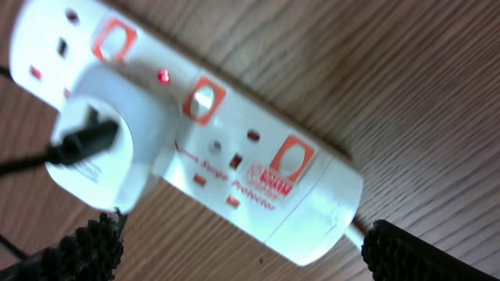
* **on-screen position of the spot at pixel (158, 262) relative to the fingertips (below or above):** below
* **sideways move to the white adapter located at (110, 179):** 6.0 cm left
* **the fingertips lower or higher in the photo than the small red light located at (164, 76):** lower
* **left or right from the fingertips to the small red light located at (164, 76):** left
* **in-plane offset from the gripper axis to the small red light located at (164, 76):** 4.2 cm left / 4.7 cm up
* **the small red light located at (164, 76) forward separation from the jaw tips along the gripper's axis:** 5.8 cm
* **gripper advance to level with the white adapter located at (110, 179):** 2.1 cm
